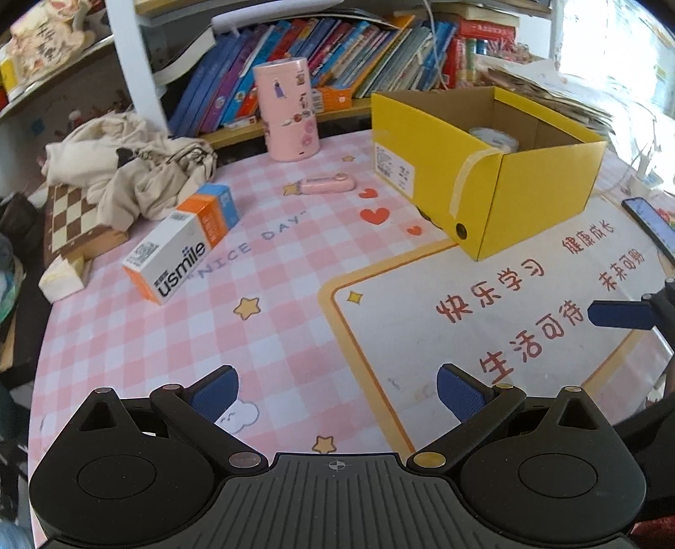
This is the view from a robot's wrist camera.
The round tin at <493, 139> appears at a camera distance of 43 centimetres.
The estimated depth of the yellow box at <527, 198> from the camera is 25 centimetres.
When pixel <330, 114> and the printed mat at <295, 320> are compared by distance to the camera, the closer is the printed mat at <295, 320>.
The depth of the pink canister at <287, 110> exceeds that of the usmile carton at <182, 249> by 11 centimetres.
